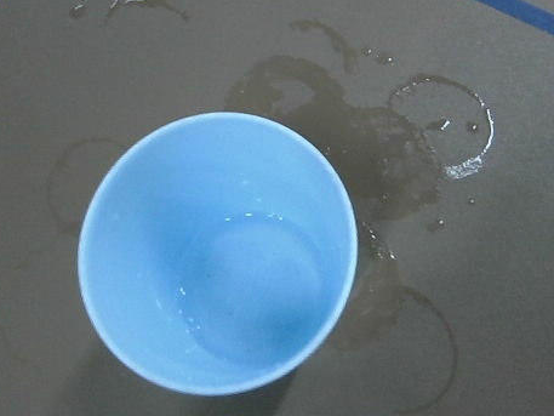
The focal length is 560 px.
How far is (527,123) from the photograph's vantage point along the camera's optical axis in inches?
9.45

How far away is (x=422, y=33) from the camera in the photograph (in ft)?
0.85

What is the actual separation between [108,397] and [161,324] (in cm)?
5.4

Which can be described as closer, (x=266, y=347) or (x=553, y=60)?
(x=266, y=347)

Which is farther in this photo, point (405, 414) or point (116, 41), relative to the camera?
point (116, 41)

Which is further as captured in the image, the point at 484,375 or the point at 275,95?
the point at 275,95

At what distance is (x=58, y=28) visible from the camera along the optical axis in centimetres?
28.2

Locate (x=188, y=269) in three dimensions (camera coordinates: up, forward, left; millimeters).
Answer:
(-25, 226, 36)

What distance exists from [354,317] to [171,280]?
73mm

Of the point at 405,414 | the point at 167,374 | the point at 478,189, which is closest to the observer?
the point at 167,374

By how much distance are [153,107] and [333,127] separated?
0.09 meters

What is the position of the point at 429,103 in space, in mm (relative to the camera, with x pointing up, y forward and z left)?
(46, 248, -68)

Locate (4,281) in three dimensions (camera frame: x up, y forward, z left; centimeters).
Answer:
(-3.2, 24.3, 11.9)

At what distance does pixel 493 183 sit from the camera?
23.4 cm

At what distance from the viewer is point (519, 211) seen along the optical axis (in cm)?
22.9

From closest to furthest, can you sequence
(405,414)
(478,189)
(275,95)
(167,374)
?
(167,374), (405,414), (478,189), (275,95)

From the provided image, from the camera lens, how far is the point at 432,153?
24.1 cm

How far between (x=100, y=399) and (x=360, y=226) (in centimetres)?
12.6

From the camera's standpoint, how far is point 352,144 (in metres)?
0.25

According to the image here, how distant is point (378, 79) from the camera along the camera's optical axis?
0.833 ft

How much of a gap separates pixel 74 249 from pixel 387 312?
136mm

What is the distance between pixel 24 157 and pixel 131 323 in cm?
13.3

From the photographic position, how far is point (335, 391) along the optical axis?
21.7cm
